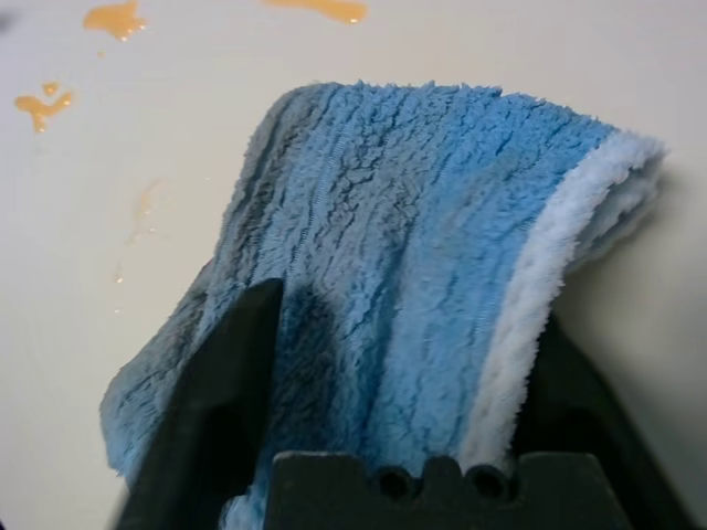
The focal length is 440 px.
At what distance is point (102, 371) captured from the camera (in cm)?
17.9

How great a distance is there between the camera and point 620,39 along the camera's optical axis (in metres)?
0.129

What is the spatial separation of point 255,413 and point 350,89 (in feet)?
0.312

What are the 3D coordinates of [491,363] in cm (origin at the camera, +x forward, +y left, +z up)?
(8.9, -2.9, -2.0)

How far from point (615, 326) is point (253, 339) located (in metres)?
0.092

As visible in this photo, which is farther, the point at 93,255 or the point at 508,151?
the point at 93,255

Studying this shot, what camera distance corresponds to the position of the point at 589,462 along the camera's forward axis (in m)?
0.062

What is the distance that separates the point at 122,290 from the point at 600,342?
17.9 cm

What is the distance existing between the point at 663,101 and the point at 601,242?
0.149 ft

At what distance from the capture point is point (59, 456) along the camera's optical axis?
17.6 cm

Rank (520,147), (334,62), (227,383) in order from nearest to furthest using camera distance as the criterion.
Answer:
(227,383)
(520,147)
(334,62)

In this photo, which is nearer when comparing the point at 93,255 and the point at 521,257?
the point at 521,257

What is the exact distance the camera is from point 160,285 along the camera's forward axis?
0.577 ft

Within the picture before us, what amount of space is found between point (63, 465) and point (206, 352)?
0.140 m

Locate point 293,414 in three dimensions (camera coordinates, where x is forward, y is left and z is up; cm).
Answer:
(10.6, 1.3, -3.7)

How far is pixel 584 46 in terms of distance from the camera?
0.132 m

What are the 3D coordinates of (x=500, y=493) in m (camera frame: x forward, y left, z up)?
(0.060, -0.021, -0.032)

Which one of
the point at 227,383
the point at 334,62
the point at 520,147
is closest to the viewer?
the point at 227,383

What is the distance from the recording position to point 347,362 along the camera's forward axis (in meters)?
0.105

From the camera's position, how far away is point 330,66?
0.565ft

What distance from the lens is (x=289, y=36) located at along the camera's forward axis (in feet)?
0.611

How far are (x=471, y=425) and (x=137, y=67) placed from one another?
24.1 centimetres

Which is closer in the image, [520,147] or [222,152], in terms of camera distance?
[520,147]
